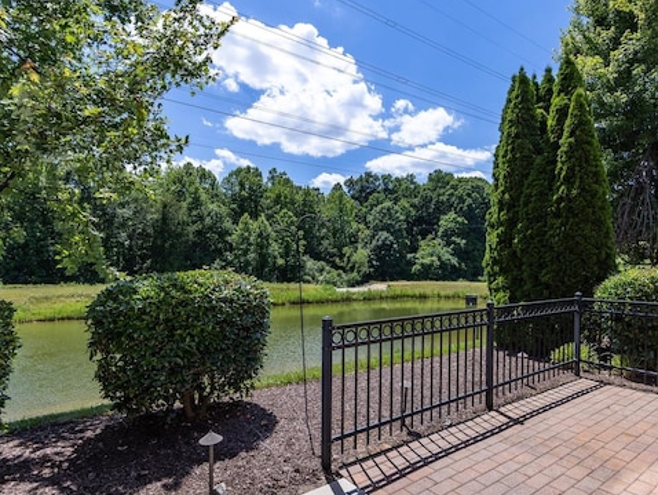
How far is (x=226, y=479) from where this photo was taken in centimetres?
273

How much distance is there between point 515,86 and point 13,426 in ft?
28.7

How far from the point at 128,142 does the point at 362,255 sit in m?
38.3

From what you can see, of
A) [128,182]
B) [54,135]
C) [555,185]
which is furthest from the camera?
[555,185]

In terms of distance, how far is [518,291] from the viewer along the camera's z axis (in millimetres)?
7101

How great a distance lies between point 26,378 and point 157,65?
586 centimetres

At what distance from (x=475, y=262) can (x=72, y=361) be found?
43.6 m

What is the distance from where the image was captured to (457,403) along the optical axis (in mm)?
3919

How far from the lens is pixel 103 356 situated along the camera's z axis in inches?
135

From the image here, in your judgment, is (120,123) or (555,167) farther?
(555,167)

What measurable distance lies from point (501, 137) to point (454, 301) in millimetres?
17998

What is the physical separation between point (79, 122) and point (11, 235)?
6.92ft

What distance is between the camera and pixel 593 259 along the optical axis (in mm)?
6285

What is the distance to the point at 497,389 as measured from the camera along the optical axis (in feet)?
14.7

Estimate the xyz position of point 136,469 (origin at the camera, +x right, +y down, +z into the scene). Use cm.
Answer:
(-138, 162, 290)

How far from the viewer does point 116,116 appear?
387 centimetres

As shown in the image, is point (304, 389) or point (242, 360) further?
point (304, 389)

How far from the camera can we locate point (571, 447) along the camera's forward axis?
3.03m

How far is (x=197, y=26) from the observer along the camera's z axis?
15.8 feet

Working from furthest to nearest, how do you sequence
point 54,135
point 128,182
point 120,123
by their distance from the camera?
point 128,182 → point 120,123 → point 54,135

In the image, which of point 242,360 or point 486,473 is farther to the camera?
point 242,360

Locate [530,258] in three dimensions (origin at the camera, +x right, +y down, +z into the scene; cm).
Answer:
(364, 22, 690)

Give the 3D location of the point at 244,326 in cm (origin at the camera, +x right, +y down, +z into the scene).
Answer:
(-77, 74, 371)
